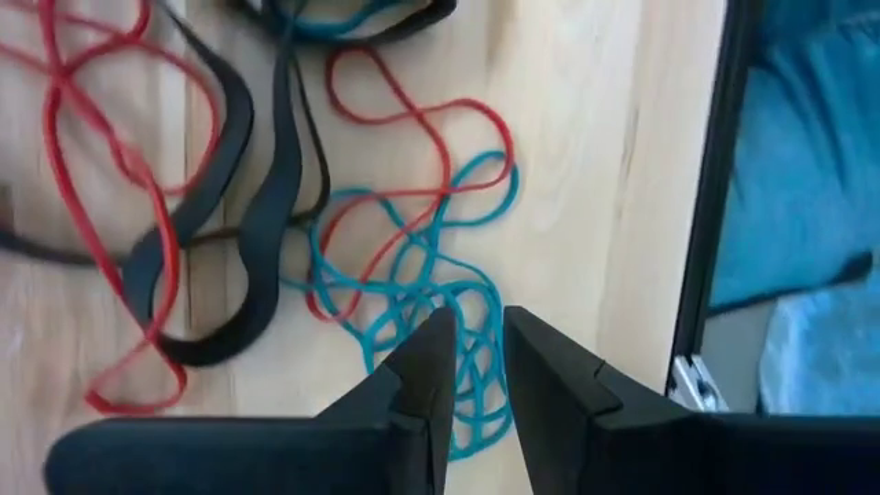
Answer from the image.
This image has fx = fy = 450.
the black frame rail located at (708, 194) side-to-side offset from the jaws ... Right by 12.7 cm.
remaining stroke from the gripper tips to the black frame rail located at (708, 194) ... 13.0 cm.
